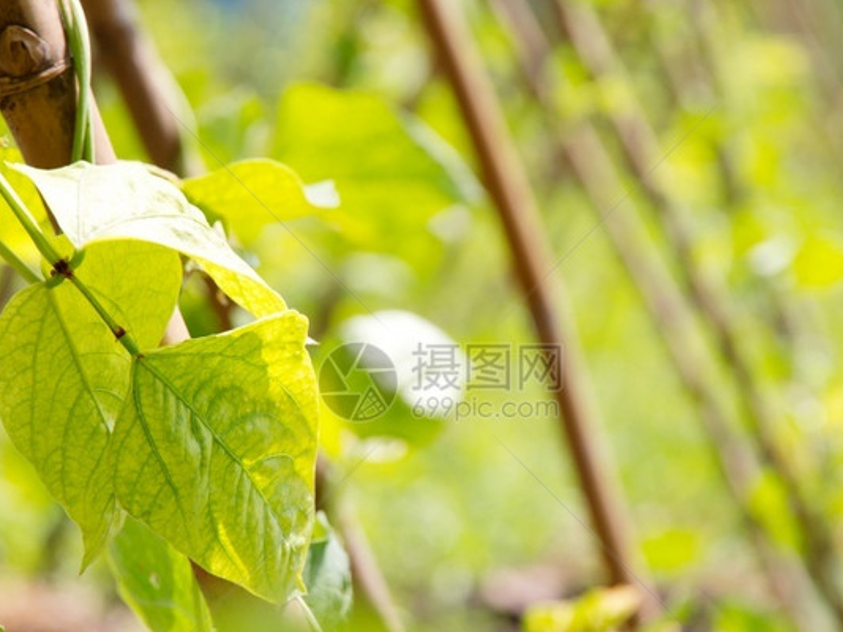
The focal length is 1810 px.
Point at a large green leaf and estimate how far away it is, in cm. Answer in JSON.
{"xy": [79, 372], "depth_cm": 47.3}
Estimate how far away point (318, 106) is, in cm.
68.1
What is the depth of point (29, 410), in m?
0.474
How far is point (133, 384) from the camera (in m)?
0.463
